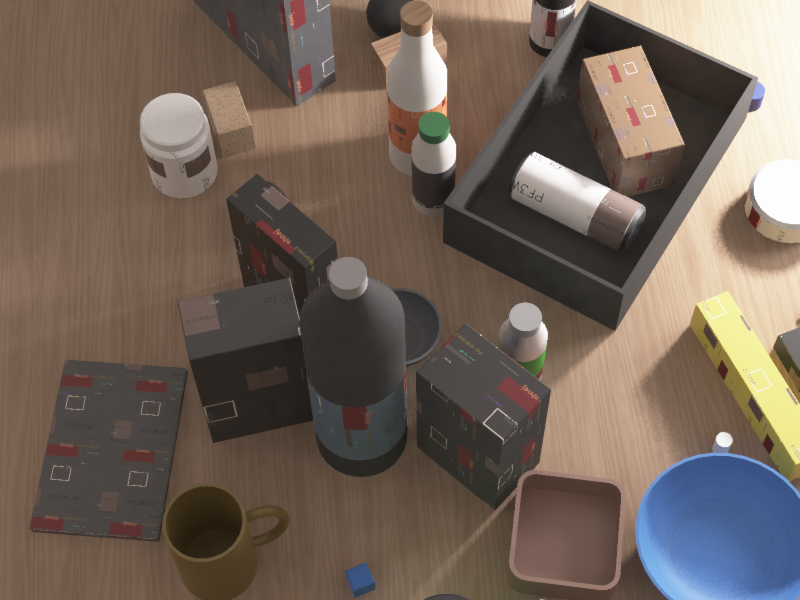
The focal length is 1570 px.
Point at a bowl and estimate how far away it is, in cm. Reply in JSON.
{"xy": [721, 531], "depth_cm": 145.5}
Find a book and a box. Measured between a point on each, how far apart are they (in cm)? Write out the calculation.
Book: pixel (110, 451), depth: about 149.7 cm
Box: pixel (751, 379), depth: about 148.7 cm
Difference in the image plane: about 61.4 cm
Depth difference = 149.7 - 148.7 = 1.0 cm
Total distance = sqrt(difference in the image plane^2 + depth difference^2) = sqrt(61.4^2 + 1.0^2) = 61.4 cm
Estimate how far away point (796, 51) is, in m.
1.729
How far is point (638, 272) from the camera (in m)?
1.515
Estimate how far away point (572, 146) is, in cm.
166.8
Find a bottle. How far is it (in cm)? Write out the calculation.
Location: (433, 164)
Edges: (412, 163), (455, 163)
Apparent span = 455 - 412 = 43 px
Real span: about 4.3 cm
Depth = focal length * real span / apparent span = 1570 * 4.3 / 43 = 157.0 cm
